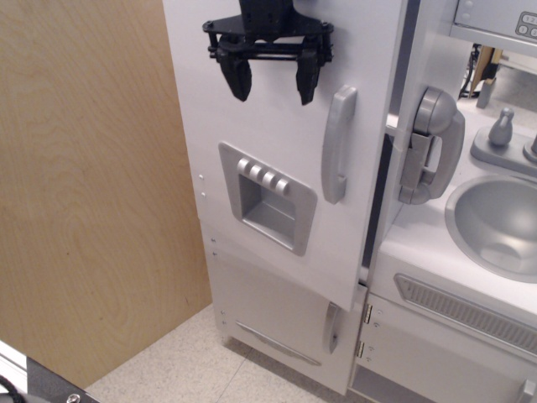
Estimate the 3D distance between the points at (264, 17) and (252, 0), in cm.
1.5
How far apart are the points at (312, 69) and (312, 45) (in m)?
0.017
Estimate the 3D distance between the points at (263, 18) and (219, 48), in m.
0.051
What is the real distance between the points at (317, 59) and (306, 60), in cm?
1.2
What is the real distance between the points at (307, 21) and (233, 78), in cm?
7.6
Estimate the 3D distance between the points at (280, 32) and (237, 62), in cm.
5.0
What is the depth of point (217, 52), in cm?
40.5
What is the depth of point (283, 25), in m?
0.385
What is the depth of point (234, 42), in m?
0.415
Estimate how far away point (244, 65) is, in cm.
43.3
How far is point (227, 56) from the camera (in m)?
0.404
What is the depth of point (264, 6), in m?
0.364
